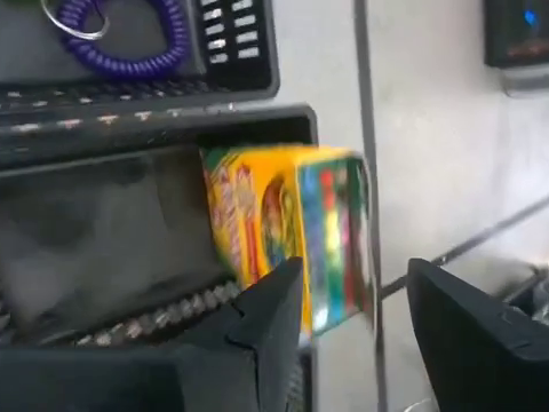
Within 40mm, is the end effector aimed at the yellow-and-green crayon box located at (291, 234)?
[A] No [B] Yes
[B] Yes
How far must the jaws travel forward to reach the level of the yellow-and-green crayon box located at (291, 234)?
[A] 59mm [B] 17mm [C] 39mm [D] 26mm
[C] 39mm
